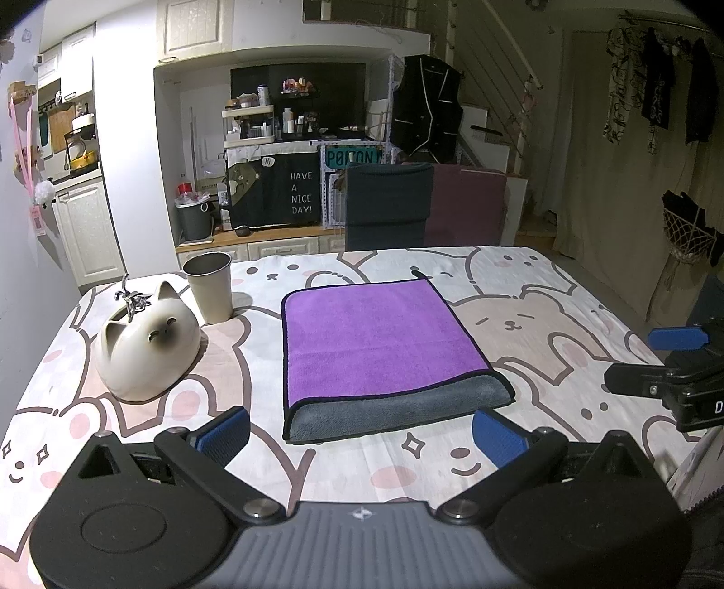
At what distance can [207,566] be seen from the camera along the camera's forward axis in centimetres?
4.1

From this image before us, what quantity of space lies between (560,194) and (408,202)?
2318 millimetres

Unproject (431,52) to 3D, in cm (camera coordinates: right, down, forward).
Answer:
(43.5, -173.0, 154.2)

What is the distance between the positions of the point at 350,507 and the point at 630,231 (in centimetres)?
296.9

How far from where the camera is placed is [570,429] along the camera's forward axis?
1.256ft

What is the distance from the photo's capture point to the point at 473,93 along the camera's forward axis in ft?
5.858

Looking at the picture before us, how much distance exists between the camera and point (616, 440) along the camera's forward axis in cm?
7.6

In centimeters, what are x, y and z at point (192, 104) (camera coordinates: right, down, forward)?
(-120.1, -161.0, 178.8)

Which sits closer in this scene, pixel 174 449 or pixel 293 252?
pixel 174 449

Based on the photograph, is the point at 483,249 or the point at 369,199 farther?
the point at 369,199

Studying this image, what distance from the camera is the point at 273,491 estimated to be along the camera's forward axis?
1.042 feet

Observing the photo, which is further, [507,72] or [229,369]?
[507,72]

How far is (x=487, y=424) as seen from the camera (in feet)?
0.417

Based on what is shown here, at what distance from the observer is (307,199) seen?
2.114 m

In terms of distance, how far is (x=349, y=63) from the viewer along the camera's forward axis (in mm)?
1851

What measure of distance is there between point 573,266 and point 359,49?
2.455 metres

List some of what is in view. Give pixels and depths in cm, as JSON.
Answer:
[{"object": "purple towel", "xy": [380, 335], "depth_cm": 52.5}, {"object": "cream cat-shaped ceramic bowl", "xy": [145, 349], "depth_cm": 37.2}, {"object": "grey cup", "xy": [211, 286], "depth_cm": 49.0}, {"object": "tablecloth", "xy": [543, 317], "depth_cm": 59.0}]

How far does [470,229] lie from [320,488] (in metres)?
2.193
